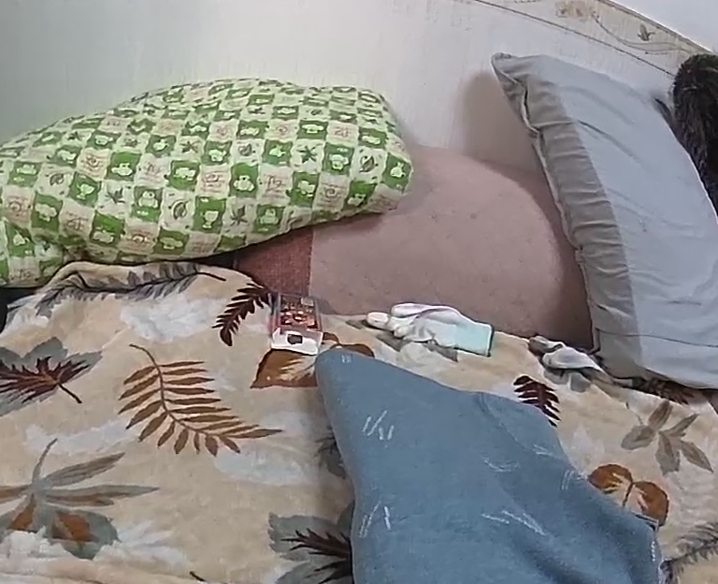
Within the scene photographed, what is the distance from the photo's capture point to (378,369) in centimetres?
59.3

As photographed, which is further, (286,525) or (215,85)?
(215,85)

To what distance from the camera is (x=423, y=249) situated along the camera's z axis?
2.676 ft

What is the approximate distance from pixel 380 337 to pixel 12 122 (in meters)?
0.82

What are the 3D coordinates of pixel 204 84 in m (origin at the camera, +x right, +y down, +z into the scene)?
(-0.240, -0.365, 0.919)

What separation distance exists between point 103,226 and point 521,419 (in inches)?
20.17

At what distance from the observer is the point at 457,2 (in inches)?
38.05

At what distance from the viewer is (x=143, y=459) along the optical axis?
461 millimetres

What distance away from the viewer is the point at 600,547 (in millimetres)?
399

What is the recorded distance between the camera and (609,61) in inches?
40.33

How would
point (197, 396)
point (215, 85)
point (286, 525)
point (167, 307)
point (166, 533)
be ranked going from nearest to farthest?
point (166, 533) < point (286, 525) < point (197, 396) < point (167, 307) < point (215, 85)

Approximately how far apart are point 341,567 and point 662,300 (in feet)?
2.00

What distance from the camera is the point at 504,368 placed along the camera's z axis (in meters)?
0.76

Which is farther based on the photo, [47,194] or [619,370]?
[619,370]

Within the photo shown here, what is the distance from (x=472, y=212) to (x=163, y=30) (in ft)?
2.02

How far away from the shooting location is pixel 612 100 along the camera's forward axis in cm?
92.2

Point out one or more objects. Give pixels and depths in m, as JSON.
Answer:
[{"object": "grey pillow", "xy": [634, 222], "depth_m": 0.790}, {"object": "small card", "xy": [294, 325], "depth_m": 0.730}, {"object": "green checked pillow", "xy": [166, 184], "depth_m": 0.657}, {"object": "folded blue knit garment", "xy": [484, 503], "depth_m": 0.413}, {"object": "leaf-patterned blanket", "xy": [120, 503], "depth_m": 0.409}]

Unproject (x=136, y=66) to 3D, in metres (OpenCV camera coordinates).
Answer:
(-0.375, -0.435, 0.951)
